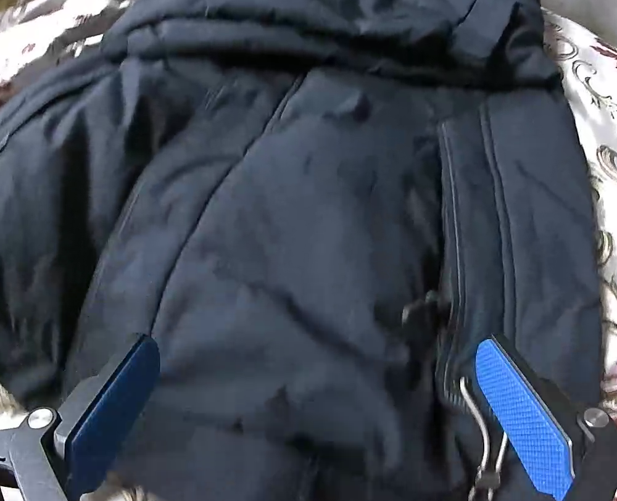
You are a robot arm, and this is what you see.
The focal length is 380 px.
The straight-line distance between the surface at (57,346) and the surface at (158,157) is 0.139 m.
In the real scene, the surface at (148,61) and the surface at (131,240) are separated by 0.186 m, point to point.
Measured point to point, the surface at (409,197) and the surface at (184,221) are 0.128 m apart.
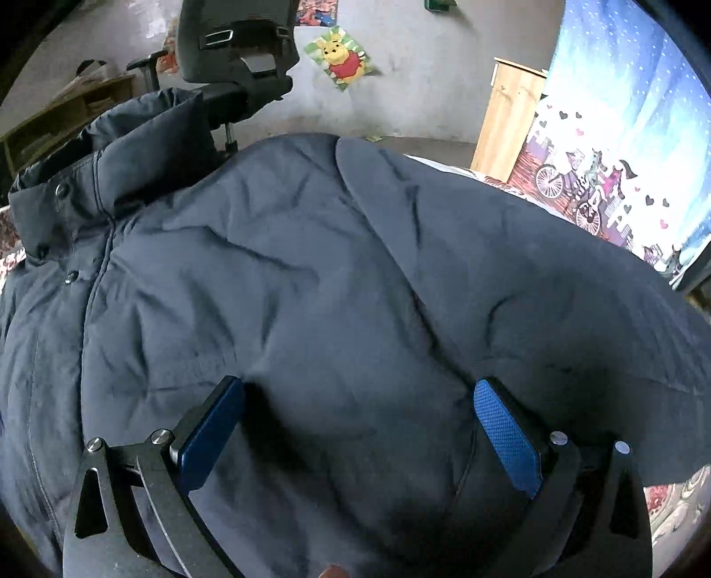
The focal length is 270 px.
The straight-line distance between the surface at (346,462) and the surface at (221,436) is 0.044 m.
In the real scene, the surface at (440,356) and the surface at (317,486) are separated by 0.066 m, point to point.
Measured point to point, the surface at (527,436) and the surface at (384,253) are 0.090 m apart.
